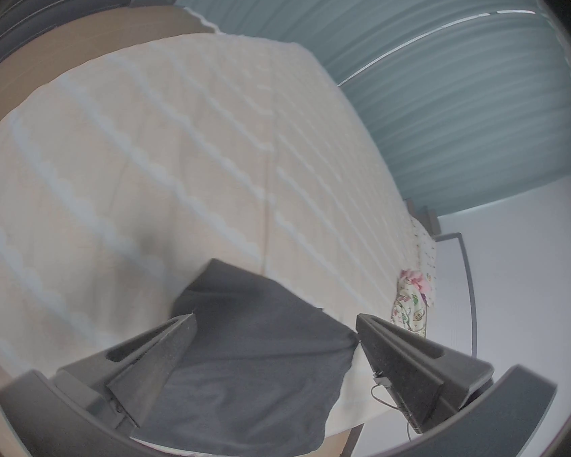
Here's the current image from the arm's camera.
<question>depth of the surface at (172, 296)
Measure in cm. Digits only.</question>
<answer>13.3</answer>
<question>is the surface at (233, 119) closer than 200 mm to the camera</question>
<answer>nope</answer>
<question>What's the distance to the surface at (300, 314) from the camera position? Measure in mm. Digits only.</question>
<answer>218</answer>
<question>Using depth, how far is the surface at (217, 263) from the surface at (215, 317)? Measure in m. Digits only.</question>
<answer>0.054</answer>
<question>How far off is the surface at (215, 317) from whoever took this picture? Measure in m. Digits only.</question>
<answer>0.136</answer>
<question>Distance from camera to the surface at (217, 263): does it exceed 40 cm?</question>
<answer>nope</answer>
